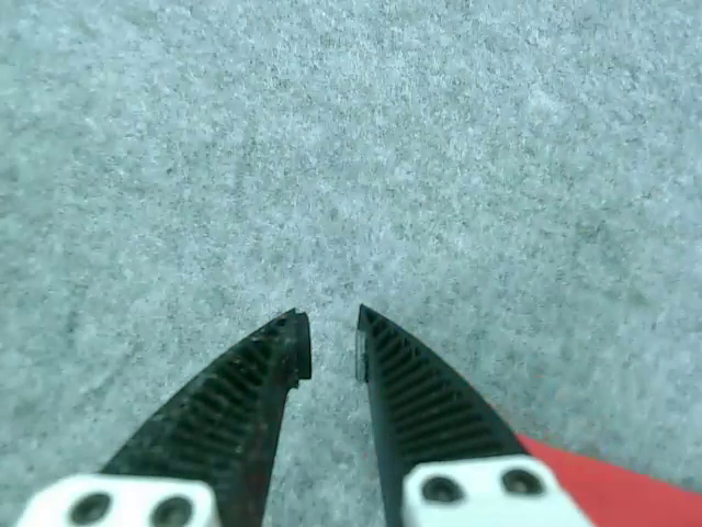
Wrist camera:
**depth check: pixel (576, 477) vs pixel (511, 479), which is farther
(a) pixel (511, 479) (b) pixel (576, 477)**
b

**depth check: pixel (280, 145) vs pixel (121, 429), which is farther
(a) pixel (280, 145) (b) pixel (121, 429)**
a

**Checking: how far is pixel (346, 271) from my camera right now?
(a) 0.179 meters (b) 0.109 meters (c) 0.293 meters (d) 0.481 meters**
a

